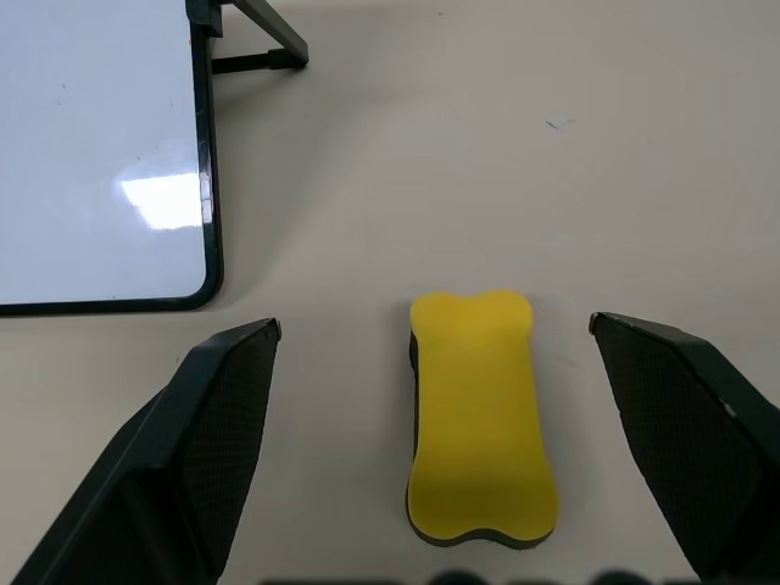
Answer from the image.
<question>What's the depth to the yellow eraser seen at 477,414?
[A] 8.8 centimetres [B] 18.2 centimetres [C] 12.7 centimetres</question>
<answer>C</answer>
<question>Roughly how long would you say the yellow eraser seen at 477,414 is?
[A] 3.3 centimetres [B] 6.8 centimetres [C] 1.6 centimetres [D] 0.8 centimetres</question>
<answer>B</answer>
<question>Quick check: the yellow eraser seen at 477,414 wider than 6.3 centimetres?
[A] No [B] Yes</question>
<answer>A</answer>
